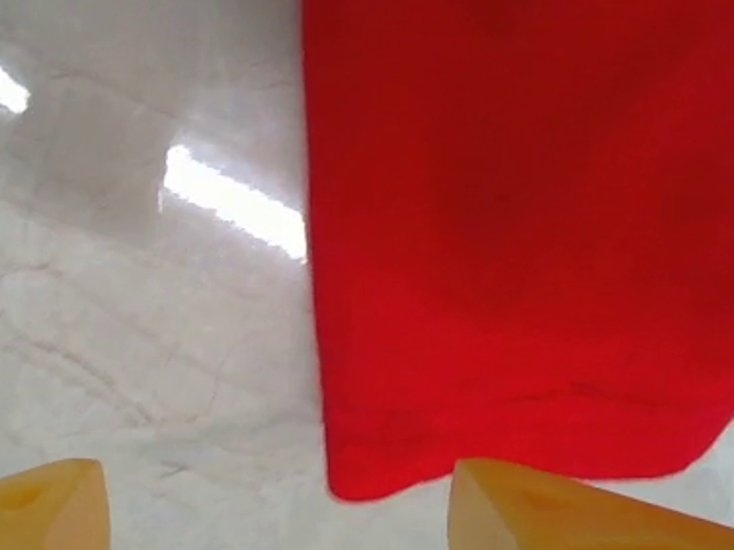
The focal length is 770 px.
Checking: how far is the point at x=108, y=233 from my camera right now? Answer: approx. 11.4 centimetres
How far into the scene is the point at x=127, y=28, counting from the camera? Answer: approx. 9.6 centimetres
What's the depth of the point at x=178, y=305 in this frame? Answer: approx. 12.3 centimetres
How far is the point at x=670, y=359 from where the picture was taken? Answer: approx. 14.1 centimetres
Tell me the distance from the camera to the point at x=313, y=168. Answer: approx. 11.2 centimetres
